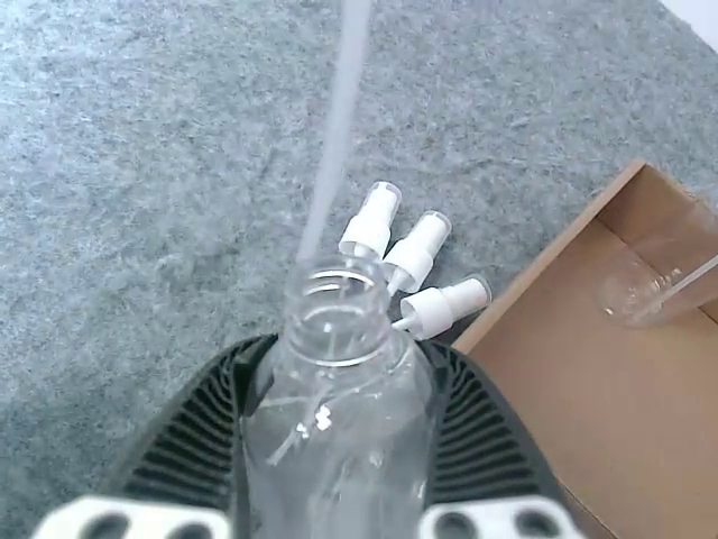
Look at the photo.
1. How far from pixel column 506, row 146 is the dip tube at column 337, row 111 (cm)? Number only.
10.5
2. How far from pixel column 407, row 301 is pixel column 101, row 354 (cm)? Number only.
14.3
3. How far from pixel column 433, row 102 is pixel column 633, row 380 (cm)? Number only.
19.6
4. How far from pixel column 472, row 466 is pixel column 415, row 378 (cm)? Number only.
2.9
